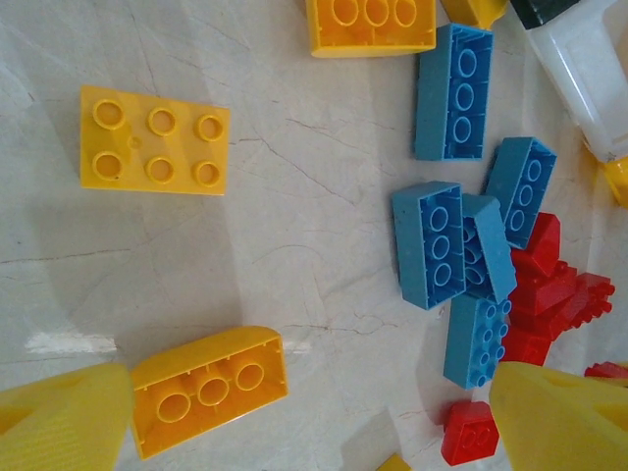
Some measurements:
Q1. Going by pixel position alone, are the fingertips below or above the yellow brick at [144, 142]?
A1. Below.

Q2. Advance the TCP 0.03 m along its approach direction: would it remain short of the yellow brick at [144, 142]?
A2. Yes.

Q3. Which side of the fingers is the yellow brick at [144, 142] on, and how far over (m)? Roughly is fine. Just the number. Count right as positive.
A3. -0.05

